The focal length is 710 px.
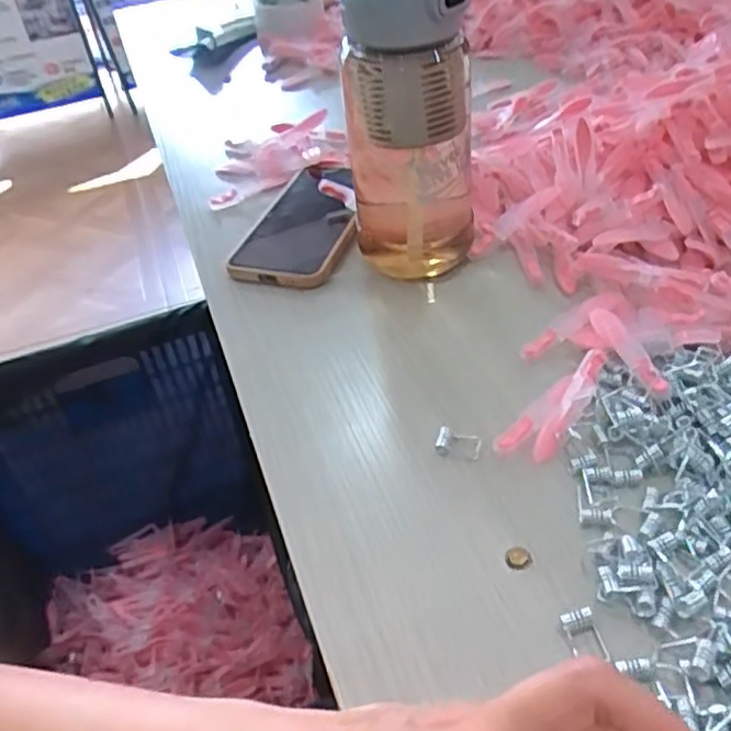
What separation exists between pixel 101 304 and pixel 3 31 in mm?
1102

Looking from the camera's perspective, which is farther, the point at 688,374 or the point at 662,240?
the point at 662,240

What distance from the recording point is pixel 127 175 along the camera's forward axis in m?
2.080

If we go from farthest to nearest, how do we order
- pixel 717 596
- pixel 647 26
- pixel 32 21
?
pixel 32 21
pixel 647 26
pixel 717 596

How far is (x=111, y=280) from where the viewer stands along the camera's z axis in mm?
1732

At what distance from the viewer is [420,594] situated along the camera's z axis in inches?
12.71

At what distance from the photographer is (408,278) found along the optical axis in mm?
494

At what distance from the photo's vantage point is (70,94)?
7.238ft

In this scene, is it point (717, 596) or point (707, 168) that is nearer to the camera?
point (717, 596)

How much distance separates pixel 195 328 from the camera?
1054mm

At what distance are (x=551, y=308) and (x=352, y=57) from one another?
197 millimetres

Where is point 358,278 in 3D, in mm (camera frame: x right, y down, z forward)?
(-5, -63, 504)

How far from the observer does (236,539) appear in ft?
3.759

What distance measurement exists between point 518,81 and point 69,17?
2.261 m

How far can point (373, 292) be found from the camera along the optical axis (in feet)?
1.606

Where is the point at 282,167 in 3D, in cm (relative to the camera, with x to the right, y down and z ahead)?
(-7.1, -17.1, 60.3)

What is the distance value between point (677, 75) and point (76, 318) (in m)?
1.485

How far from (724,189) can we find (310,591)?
371 mm

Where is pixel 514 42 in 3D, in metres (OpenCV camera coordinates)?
(0.169, -0.367, 0.776)

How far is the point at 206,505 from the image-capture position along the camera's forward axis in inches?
49.49

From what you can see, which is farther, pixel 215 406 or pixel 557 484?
pixel 215 406

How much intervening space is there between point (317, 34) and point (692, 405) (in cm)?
63.1

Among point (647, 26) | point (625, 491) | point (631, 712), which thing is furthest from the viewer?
point (647, 26)
